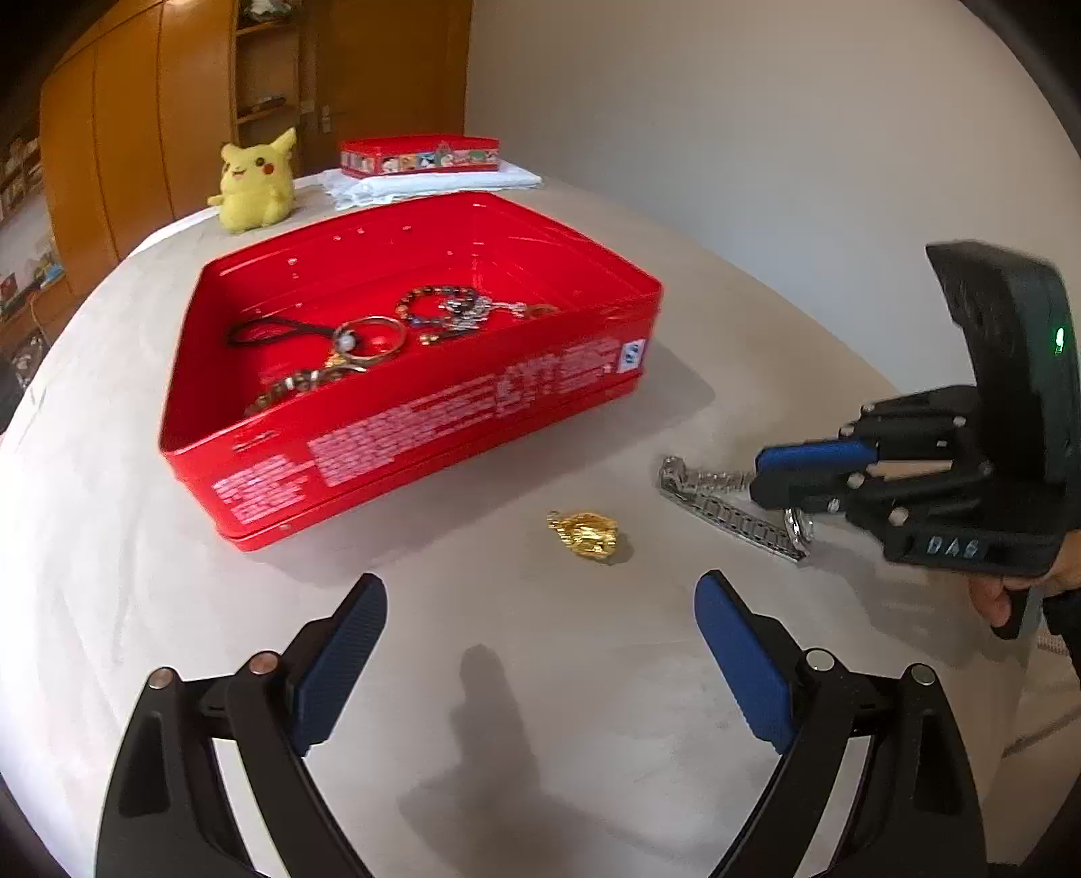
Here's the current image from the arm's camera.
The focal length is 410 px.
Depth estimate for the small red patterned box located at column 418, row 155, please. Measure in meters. Looks like 0.523 meters.
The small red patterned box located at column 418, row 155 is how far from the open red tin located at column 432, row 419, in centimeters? My estimate is 62.0 centimeters.
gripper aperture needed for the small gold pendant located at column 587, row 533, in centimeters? About 2.0 centimeters.
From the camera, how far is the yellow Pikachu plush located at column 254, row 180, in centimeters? Looks like 37.9 centimeters.
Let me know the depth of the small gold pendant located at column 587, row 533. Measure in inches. 6.7 inches from the camera.
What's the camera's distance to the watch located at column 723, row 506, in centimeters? Maybe 19.2 centimeters.
